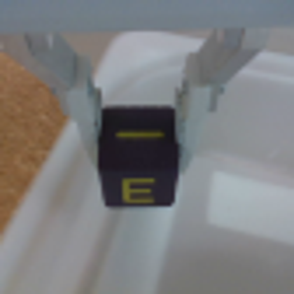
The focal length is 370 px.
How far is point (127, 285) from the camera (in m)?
0.248
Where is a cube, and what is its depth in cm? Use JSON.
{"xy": [138, 162], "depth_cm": 17.0}
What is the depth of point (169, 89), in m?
0.269
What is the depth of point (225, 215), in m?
0.286
